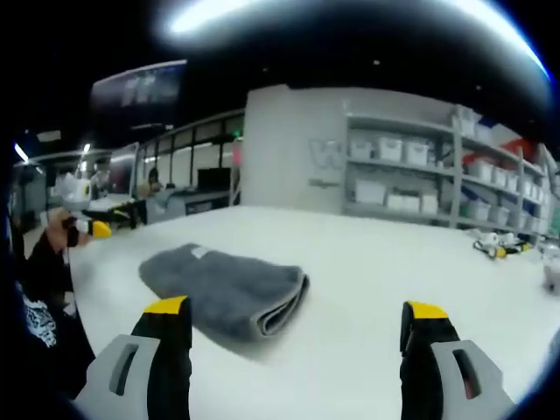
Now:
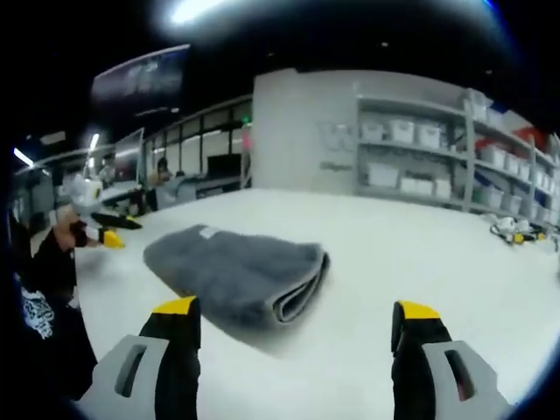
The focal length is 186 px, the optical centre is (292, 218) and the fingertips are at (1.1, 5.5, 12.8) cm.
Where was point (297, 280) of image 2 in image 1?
[280, 299]
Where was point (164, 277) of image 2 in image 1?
[160, 293]
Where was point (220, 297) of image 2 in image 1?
[213, 313]
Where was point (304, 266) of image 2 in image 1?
[288, 286]
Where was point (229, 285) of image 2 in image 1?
[220, 303]
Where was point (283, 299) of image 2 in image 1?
[267, 316]
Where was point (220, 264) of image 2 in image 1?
[212, 283]
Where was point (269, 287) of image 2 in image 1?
[255, 305]
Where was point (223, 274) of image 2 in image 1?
[214, 292]
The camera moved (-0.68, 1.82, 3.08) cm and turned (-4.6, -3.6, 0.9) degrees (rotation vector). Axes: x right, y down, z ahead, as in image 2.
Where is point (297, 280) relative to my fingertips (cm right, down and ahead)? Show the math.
Match in image 1: (280, 299)
Lens distortion: small
Without the rotation = (280, 299) rotated by (4.6, 3.6, -0.9) degrees = (293, 282)
Disparity in x = 293 - 297 = -4 px, too small to triangulate
Depth by eye ≈ 21.0 cm
Right of the camera ≈ 0.7 cm
Down from the camera ≈ 7.3 cm
Offset = (right, down, depth) - fingertips = (0.7, 7.3, 21.0) - (1.1, 5.5, 12.8) = (-0.4, 1.8, 8.2) cm
Between the fingers? no
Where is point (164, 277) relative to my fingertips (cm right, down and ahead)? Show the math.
Match in image 1: (160, 293)
Lens distortion: too large to triangulate
Depth by eye ≈ 23.2 cm
Right of the camera ≈ -20.2 cm
Down from the camera ≈ 9.5 cm
Offset = (right, down, depth) - fingertips = (-20.2, 9.5, 23.2) - (1.1, 5.5, 12.8) = (-21.3, 4.0, 10.4) cm
Between the fingers? no
